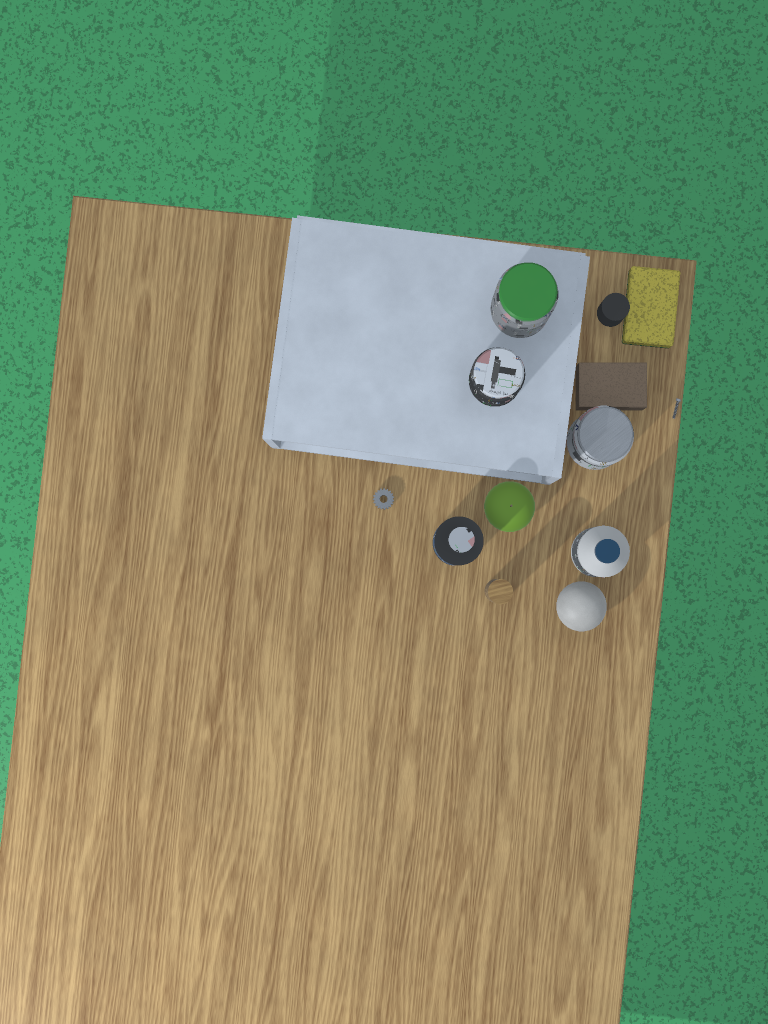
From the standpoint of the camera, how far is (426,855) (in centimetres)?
236.3

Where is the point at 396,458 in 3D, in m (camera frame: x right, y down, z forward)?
(0.016, -0.069, 2.368)

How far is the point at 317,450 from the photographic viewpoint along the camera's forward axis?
236.9cm

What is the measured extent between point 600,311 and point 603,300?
0.070 ft

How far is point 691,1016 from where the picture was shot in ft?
9.874

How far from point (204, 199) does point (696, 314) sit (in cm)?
84.3

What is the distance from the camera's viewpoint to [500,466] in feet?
7.234

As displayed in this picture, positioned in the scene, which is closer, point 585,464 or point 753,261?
point 585,464

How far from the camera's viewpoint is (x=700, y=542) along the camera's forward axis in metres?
3.035

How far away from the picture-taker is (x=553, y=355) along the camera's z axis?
86.97 inches

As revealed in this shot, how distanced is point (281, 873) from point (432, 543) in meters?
0.469

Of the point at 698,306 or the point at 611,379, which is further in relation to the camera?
the point at 698,306

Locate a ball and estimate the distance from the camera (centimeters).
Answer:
(581, 606), 230.8 centimeters

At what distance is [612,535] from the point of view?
2.263m

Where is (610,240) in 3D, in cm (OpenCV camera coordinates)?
(37.8, -45.3, 305.2)

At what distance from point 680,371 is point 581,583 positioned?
1.015 ft

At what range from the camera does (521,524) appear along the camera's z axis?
2.328m

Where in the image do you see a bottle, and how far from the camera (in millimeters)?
[458,541], 2145 millimeters
